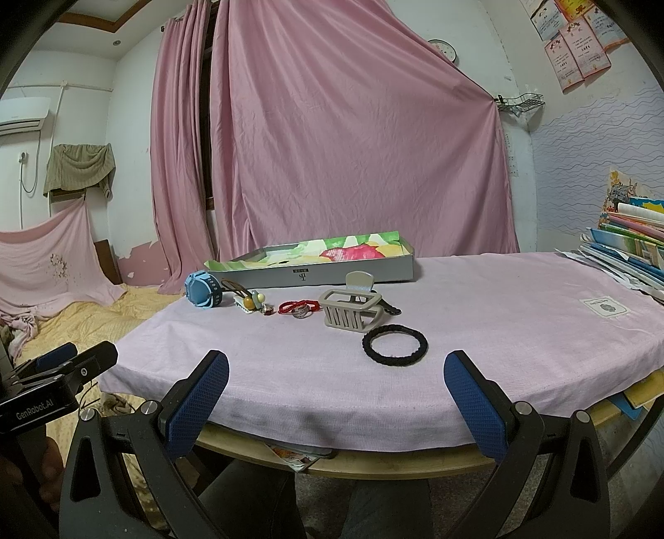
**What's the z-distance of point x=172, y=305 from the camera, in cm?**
I'd say 35.8 cm.

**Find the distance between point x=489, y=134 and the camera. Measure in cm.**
That's 96.3 cm.

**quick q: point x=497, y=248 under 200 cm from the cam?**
Yes

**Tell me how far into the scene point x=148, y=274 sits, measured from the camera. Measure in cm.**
Somewhere near 183.1 cm.

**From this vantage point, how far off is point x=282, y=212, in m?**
I'd say 1.206 m.

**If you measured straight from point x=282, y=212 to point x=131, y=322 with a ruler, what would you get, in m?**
0.999 m or so.

